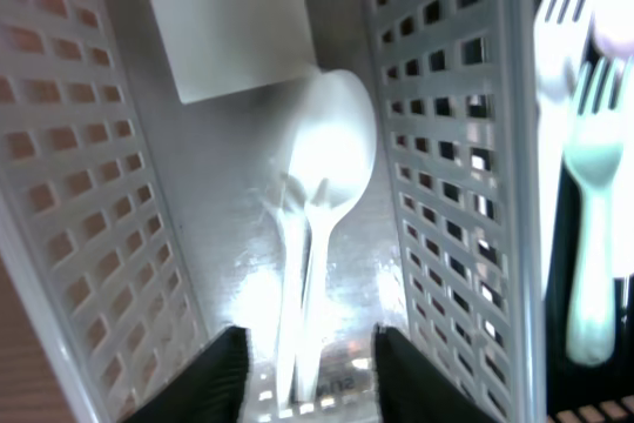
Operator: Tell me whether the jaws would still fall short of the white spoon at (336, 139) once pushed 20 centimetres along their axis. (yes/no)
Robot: no
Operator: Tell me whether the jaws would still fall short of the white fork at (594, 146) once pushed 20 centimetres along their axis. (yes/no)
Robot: no
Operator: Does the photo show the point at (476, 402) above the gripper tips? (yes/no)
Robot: No.
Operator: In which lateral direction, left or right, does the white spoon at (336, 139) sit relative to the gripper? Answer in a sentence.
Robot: Relative to the end effector, the white spoon at (336, 139) falls on the right.
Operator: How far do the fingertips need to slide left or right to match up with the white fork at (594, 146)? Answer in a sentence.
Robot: Laterally, the white fork at (594, 146) lies away from the gripper tips by 13.1 centimetres right.
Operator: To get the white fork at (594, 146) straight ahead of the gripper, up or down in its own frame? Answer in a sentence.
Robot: In gripper coordinates, pointing straight at the white fork at (594, 146) requires the gripper to move up.
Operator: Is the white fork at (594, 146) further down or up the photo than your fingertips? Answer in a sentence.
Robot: The white fork at (594, 146) is further up in the photo.
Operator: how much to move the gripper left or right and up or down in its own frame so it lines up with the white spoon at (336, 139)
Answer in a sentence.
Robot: To line the gripper up with the white spoon at (336, 139) in its own frame, it should move 1.3 centimetres right and 2.7 centimetres up.
